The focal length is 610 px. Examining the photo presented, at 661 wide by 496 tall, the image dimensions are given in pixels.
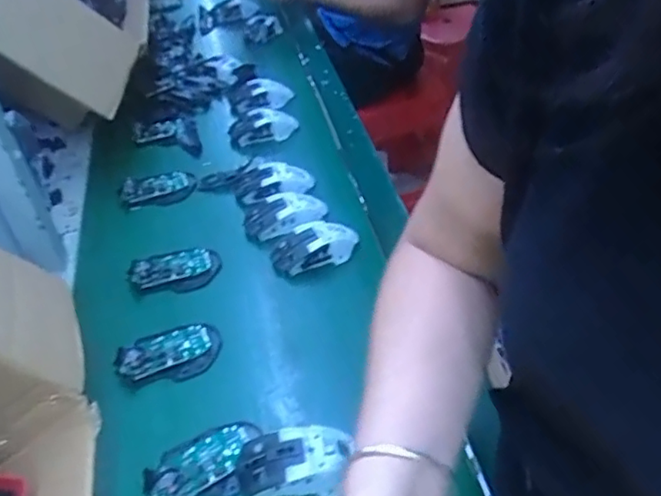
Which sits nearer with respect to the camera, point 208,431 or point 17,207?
point 208,431

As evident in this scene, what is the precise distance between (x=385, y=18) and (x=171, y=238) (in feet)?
2.672

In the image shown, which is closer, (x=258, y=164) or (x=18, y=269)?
(x=18, y=269)

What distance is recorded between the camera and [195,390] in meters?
0.655

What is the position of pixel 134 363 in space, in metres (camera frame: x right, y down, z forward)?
(-0.216, 0.127, 0.668)

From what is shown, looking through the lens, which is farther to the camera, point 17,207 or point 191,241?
point 191,241

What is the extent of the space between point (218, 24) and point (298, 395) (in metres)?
1.011

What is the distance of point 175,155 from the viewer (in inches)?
39.18

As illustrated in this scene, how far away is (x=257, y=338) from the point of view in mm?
705

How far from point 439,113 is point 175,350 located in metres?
1.412

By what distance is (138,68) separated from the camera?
100.8 cm

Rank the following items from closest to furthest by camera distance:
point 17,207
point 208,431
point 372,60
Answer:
1. point 208,431
2. point 17,207
3. point 372,60

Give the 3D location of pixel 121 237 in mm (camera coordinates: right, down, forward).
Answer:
(-282, -14, 817)

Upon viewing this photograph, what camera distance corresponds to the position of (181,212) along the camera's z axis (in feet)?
2.902

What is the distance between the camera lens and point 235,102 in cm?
108.4

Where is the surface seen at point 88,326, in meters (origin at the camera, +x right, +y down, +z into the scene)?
(-0.277, 0.089, 0.691)

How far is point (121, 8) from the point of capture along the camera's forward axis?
51.27 inches

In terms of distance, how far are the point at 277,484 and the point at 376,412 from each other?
21.8 centimetres

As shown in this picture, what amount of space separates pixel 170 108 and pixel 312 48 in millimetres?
338

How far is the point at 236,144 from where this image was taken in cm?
100.8

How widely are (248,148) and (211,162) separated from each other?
68 mm

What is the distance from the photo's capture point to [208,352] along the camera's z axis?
0.690 metres

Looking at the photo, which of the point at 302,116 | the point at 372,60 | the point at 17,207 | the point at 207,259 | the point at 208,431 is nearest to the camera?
the point at 208,431
